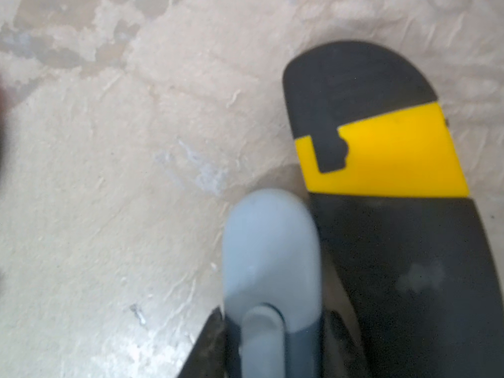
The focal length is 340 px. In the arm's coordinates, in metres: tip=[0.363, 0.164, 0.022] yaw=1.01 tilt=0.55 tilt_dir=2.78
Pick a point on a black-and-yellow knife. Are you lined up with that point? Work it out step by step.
Black-and-yellow knife: at (393, 205)
Spot straight below the gripper: (274, 339)
Gap right in the image ≈ 0.032 m
Gap up in the image ≈ 0.036 m
Image right, in the arm's axes = (cos(yaw), sin(yaw)) = (cos(1.01), sin(1.01)) = (0.532, 0.847)
Image up, in the arm's axes = (-sin(yaw), cos(yaw)) = (-0.847, 0.532)
Move = gap right × image right + gap up × image up = 0.032 × (0.532, 0.847) + 0.036 × (-0.847, 0.532) = (-0.013, 0.046) m
Target = tip + move = (0.363, 0.164) + (-0.013, 0.046) = (0.350, 0.210) m
Length of the move = √((-0.013)² + 0.046²) = 0.048 m
Lined up (within 0.02 m)? 0.048 ≥ 0.02, so no
